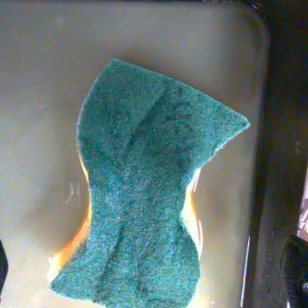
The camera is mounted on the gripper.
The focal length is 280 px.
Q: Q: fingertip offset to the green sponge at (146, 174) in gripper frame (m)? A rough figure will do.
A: Move the gripper 0.00 m to the right, 0.01 m up and 0.04 m forward.
